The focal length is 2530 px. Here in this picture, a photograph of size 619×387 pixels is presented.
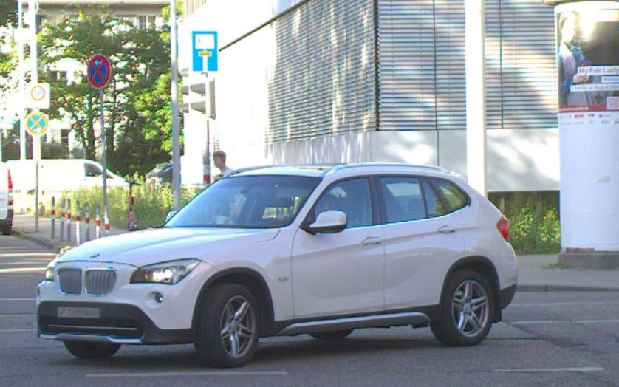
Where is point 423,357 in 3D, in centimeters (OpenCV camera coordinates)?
(91, 130, 2023)

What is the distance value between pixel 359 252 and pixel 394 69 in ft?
91.0

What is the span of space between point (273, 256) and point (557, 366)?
231 cm

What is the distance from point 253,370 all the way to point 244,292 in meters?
0.59

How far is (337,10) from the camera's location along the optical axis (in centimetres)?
5544

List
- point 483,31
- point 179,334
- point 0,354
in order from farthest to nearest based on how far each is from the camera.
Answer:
point 483,31, point 0,354, point 179,334

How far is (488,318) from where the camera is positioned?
2110cm

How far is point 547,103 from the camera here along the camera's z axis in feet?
156

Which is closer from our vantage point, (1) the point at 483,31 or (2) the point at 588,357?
(2) the point at 588,357

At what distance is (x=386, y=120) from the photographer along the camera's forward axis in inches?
1920

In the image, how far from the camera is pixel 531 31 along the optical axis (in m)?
47.4

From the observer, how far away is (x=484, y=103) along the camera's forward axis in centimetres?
4726

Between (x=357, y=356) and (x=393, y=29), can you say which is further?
(x=393, y=29)

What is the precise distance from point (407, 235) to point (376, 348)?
3.91ft

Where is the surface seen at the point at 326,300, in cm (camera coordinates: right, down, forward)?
(14, 84, 1976)

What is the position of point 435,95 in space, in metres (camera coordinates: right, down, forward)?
(2.34, -1.81, 47.15)

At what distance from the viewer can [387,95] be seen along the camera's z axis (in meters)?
48.5

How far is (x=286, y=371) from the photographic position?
19.1m

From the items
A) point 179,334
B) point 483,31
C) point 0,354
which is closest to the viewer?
point 179,334

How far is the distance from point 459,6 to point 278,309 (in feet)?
92.6

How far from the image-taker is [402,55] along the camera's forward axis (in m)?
47.0

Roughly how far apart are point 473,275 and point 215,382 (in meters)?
3.70
